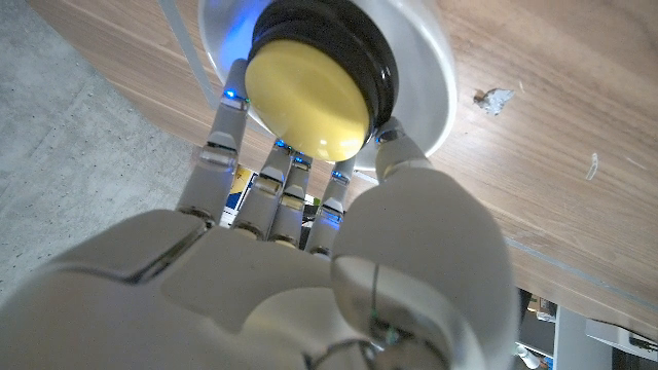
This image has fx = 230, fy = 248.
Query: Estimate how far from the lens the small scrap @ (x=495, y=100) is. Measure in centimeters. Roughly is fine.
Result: It's 16 centimeters away.
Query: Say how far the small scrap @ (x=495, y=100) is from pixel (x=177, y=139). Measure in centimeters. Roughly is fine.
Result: Around 79 centimeters, point to point.
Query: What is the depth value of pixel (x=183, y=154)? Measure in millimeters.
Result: Pixel (x=183, y=154) sits about 761 millimeters away.
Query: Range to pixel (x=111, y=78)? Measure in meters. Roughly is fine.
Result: About 0.40 meters from the camera.
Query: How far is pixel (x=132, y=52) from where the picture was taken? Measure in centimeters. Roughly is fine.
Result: It's 29 centimeters away.
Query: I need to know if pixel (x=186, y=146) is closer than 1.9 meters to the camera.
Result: yes
